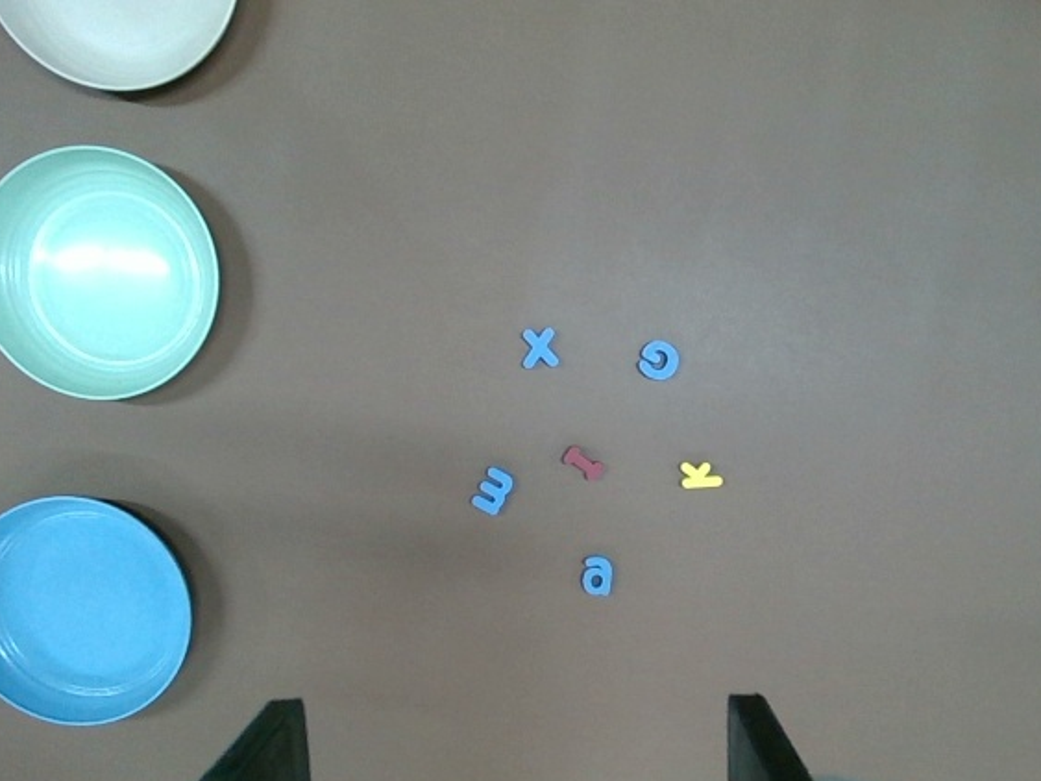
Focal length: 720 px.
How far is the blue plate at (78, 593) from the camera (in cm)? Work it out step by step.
Physical size ≈ 19.5 cm
Opposite edges: (80, 498), (80, 724)
Size in pixels = 724 − 498 = 226 px
Depth = focal length × physical size / size in pixels = 720 × 19.5 / 226 = 62.1 cm
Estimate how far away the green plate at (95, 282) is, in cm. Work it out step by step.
Physical size ≈ 19.9 cm
Opposite edges: (95, 147), (95, 398)
Size in pixels = 398 − 147 = 251 px
Depth = focal length × physical size / size in pixels = 720 × 19.9 / 251 = 57.1 cm
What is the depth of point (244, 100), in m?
0.572
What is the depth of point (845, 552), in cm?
60.7
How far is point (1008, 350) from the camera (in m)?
0.587
